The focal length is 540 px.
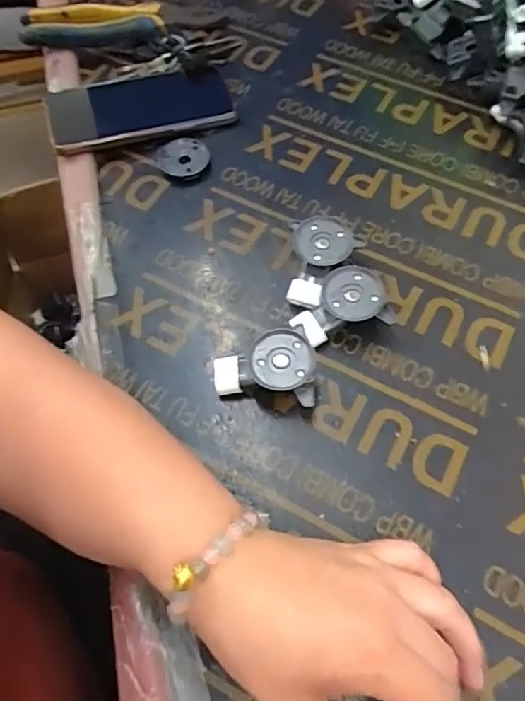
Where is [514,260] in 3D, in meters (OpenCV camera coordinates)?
(0.196, -0.070, 0.409)

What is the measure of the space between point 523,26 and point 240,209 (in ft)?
1.03

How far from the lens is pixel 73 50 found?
52.3 cm

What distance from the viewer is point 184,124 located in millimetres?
465

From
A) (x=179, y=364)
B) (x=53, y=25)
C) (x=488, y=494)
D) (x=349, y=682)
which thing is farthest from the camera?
(x=53, y=25)

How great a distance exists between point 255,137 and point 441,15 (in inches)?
8.69

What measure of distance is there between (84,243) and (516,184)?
1.164 feet

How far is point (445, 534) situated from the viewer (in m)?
0.33

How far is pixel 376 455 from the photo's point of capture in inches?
13.71

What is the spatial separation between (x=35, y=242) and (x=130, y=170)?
0.39 m

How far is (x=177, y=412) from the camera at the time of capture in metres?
0.37

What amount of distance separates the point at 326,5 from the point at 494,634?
0.57m

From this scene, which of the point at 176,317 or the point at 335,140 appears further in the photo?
the point at 335,140

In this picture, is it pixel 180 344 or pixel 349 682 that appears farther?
pixel 180 344

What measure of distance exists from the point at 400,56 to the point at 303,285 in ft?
0.95

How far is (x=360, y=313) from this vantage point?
36.6 cm

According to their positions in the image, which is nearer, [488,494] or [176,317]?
[488,494]

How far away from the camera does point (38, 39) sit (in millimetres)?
530

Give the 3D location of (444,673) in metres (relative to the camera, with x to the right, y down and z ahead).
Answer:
(0.083, 0.146, 0.251)

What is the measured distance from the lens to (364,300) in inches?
14.57

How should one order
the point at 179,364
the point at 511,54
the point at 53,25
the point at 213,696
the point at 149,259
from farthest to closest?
the point at 53,25
the point at 511,54
the point at 149,259
the point at 179,364
the point at 213,696

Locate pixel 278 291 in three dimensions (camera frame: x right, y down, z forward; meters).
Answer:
(0.012, -0.045, 0.402)

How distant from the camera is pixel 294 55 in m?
0.51
